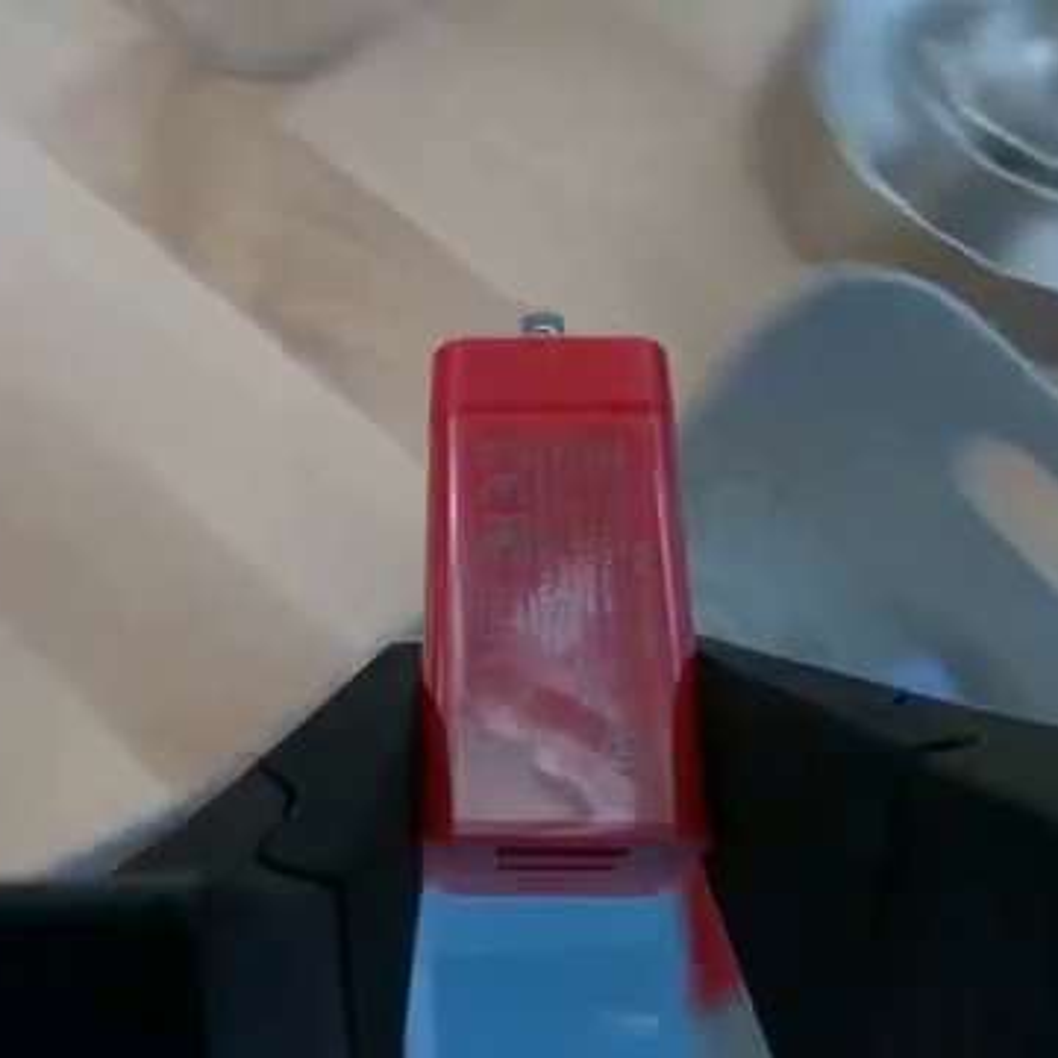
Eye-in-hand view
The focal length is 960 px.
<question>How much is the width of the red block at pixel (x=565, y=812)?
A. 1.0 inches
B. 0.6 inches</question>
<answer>A</answer>
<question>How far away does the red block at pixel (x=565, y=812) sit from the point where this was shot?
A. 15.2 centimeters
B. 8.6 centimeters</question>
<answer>B</answer>
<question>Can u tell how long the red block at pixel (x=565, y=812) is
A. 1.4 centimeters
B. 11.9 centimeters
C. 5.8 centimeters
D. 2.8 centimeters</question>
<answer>C</answer>
